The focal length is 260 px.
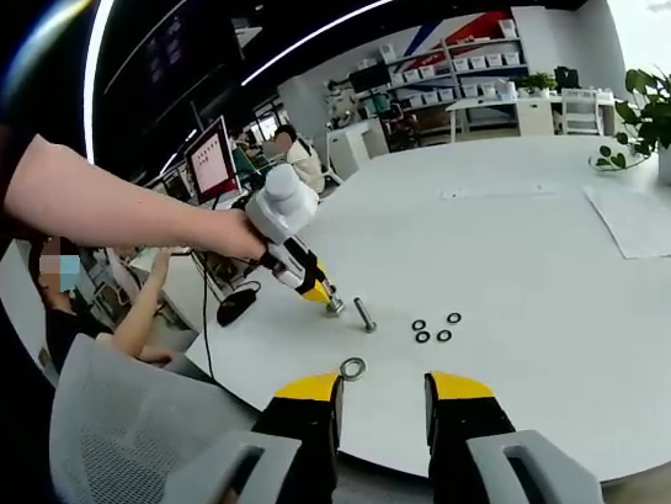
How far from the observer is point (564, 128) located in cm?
191.0

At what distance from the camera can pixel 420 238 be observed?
0.51 metres

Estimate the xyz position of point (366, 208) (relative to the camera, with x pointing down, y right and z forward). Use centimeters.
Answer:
(-12.7, 8.9, 74.9)

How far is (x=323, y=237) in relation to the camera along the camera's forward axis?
2.306 ft

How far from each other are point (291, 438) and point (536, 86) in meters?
4.16

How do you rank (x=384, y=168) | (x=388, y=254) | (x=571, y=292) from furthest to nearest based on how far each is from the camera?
(x=384, y=168)
(x=388, y=254)
(x=571, y=292)

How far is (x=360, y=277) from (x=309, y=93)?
6922 mm

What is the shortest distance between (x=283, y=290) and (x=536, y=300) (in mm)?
480

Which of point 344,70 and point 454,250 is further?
point 344,70

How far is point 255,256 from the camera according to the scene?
0.33 m

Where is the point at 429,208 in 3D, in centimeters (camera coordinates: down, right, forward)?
(-10.8, 22.9, 60.2)

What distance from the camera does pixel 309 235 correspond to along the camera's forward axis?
29.38 inches

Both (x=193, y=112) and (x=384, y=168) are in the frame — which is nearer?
(x=193, y=112)

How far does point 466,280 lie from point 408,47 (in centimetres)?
683.5

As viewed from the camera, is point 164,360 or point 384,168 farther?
point 384,168

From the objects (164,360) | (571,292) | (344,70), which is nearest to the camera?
(571,292)

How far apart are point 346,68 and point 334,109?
143.6 centimetres

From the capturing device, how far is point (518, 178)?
554mm

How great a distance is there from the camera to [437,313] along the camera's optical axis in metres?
0.33

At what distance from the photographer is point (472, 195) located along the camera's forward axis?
1.876ft

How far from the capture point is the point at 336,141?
4035mm

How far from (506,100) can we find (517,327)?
135.40 inches

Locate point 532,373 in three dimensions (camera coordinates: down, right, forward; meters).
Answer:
(0.133, 0.209, 0.195)
